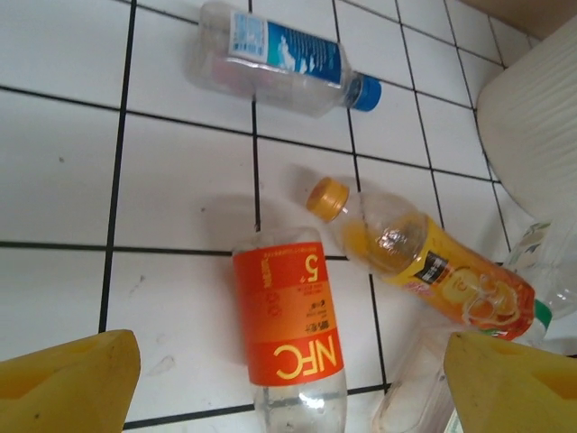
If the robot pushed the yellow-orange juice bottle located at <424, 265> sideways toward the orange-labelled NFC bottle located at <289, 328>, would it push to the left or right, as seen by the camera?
Left.
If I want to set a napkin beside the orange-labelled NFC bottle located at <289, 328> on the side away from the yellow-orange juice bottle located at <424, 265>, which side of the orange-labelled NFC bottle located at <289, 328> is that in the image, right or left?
Left.
